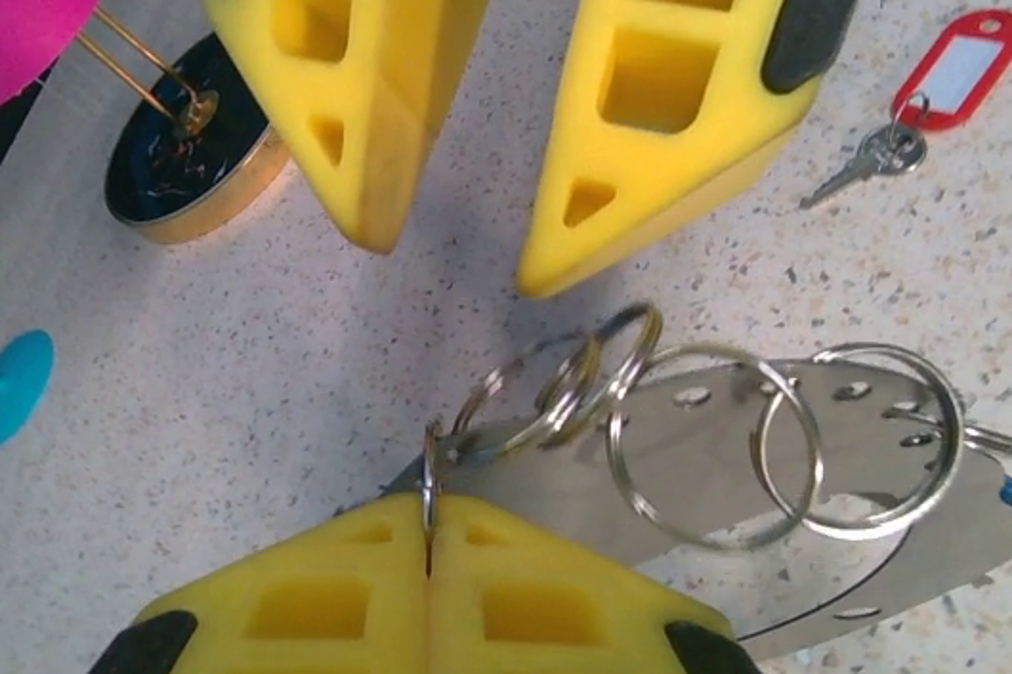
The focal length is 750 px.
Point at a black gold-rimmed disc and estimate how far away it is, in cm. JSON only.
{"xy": [176, 189], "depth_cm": 41.3}
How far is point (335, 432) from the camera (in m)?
0.30
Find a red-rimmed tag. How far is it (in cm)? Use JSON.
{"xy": [978, 46], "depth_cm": 23.1}
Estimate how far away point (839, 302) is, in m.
0.22
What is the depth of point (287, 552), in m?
0.07
